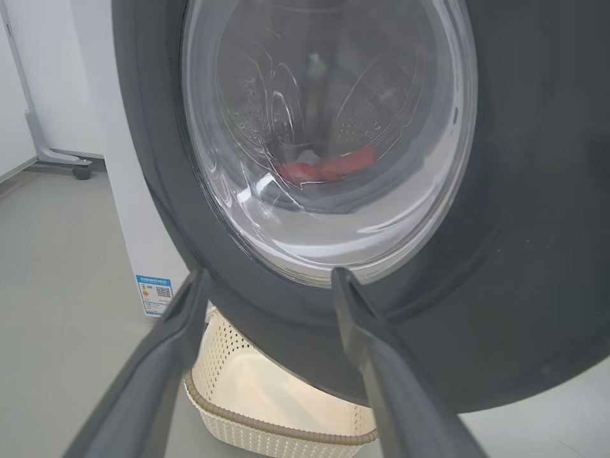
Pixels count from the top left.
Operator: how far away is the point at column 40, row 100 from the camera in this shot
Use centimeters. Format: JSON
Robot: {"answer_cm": 84.6}
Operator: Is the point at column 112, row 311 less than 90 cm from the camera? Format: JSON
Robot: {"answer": true}
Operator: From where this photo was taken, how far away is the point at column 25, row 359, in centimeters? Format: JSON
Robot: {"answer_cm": 39.6}
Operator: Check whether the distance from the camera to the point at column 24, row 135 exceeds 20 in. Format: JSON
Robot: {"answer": true}
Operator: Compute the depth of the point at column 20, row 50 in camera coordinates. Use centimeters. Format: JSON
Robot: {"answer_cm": 77.7}
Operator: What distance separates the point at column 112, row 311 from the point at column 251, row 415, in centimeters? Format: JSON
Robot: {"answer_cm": 29.9}
